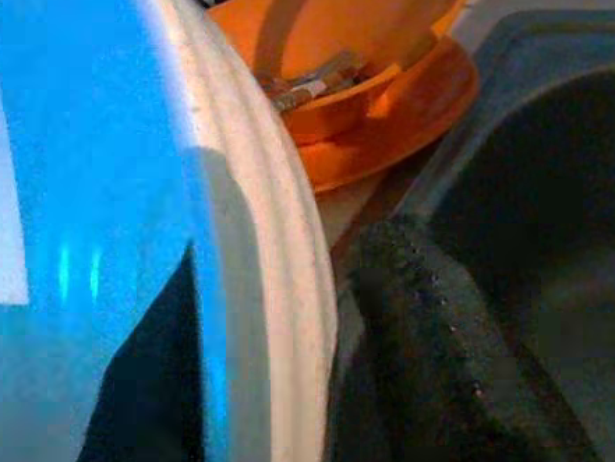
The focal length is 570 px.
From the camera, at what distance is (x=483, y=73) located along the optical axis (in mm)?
358

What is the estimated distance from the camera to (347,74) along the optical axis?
1.179 feet

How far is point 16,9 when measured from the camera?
5.49 inches

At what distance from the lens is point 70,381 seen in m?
0.178

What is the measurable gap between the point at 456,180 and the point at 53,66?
221 mm

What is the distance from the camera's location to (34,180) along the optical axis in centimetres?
18.3

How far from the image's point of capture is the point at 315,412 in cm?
7.1

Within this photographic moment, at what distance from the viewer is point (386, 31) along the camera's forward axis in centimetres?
35.3

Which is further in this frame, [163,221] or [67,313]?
[67,313]

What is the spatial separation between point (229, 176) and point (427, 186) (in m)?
0.250

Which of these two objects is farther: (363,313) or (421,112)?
(421,112)

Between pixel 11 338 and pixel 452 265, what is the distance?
0.162 m

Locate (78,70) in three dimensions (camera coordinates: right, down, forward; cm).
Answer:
(-6.4, -4.5, 15.1)

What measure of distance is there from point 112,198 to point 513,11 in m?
0.342

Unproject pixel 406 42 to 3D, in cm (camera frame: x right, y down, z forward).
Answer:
(5.8, -11.0, 32.4)

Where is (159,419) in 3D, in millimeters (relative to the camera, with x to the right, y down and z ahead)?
(-16, 21, 63)

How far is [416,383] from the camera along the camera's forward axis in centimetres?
6.9

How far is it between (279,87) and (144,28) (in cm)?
30.9

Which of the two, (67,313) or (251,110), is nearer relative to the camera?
(251,110)

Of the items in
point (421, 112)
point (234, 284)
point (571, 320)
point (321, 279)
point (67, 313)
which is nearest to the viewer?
point (234, 284)

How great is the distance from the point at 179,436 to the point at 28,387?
14.4 centimetres

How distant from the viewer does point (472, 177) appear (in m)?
0.319

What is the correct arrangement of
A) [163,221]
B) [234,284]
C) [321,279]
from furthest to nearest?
[163,221] > [321,279] > [234,284]
